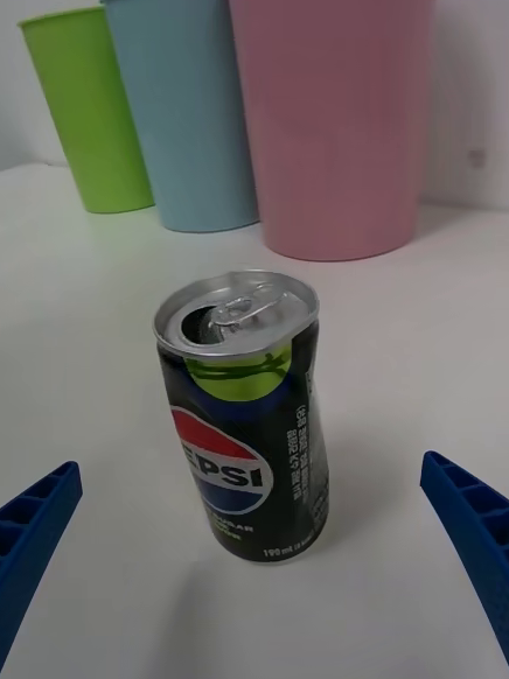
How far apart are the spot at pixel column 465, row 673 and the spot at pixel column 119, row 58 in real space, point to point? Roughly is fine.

0.52 m

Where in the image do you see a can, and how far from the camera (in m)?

column 248, row 413, 0.13 m

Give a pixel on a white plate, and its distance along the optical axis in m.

not in view

